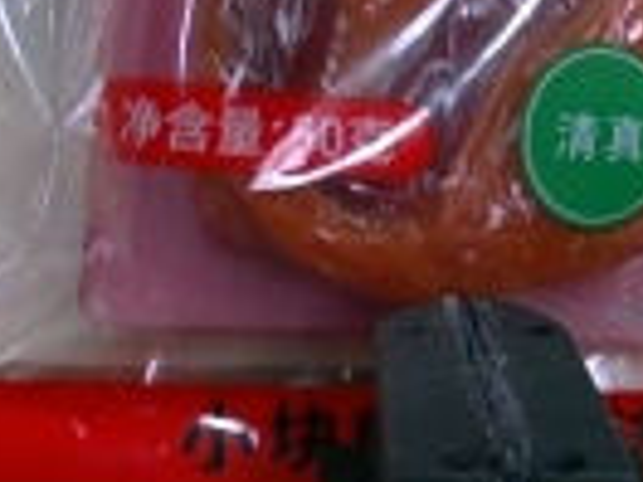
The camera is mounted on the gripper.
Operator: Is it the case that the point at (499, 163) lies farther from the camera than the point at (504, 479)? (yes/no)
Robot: yes
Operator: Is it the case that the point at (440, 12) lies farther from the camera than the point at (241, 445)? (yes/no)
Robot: yes
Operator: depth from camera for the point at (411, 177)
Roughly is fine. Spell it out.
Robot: eleven centimetres
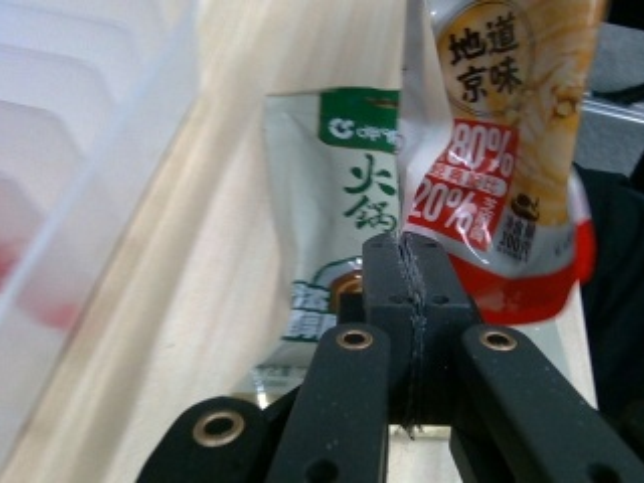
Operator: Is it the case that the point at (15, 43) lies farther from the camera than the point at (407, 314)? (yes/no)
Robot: yes
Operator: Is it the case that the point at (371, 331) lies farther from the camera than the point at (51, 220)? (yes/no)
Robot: no
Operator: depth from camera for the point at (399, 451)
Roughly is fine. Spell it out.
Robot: fifteen centimetres
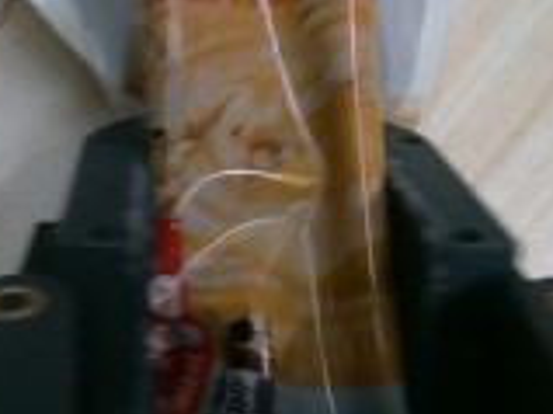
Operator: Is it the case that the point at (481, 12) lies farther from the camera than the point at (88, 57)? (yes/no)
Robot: yes
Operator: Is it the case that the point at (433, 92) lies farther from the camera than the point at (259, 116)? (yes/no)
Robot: yes
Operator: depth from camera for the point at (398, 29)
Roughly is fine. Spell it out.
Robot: ten centimetres
